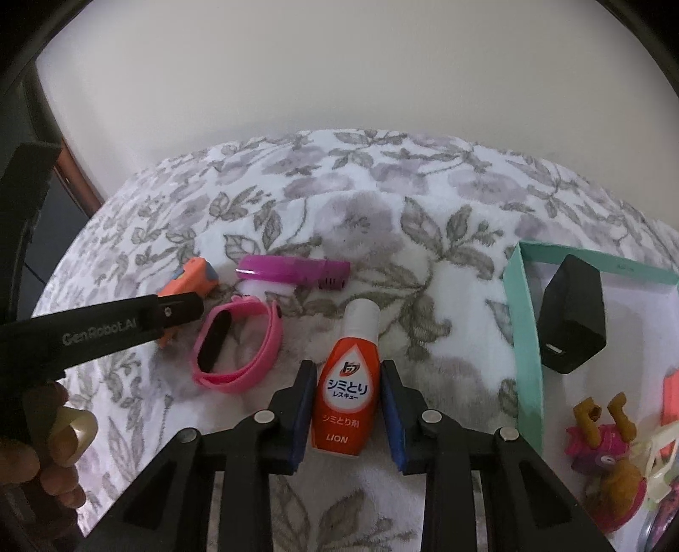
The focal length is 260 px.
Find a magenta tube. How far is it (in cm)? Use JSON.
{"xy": [293, 270], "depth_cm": 16.3}
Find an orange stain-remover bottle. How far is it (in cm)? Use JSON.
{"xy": [346, 382], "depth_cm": 10.3}
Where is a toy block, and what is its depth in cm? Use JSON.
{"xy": [193, 274], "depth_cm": 15.6}
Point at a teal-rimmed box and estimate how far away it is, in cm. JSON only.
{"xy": [526, 323], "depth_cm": 10.4}
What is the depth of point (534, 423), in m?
0.080
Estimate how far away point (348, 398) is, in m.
0.100
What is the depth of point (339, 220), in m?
0.190
